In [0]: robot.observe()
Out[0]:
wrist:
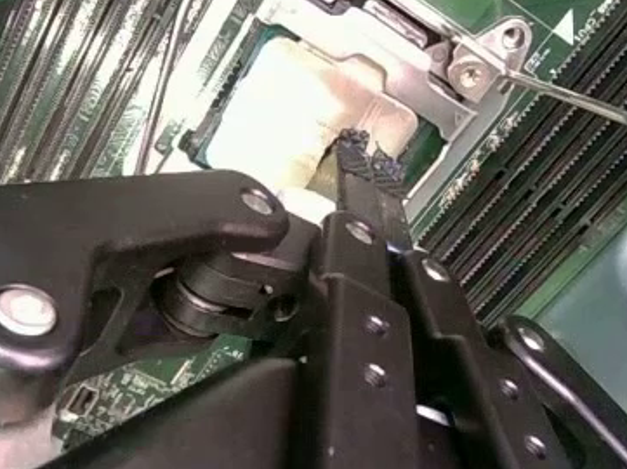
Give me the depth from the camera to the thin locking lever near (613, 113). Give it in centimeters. 12.9 centimeters
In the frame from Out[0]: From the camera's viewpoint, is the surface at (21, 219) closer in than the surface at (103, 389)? yes
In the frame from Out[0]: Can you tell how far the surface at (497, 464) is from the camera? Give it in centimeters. 8.0 centimeters
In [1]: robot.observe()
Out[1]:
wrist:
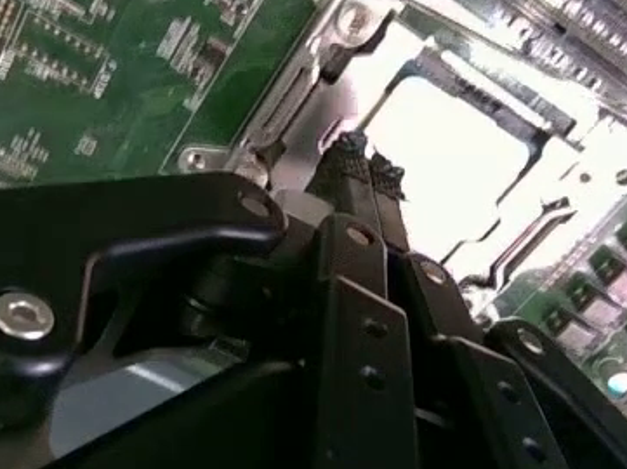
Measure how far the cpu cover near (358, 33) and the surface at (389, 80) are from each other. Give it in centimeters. 1.3 centimeters
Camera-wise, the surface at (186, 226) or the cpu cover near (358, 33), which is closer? the surface at (186, 226)
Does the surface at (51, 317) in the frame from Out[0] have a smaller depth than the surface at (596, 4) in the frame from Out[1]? yes
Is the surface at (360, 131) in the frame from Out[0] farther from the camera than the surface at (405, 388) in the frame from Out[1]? yes
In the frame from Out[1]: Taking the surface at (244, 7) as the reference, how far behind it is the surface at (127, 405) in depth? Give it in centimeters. 3.9 centimeters
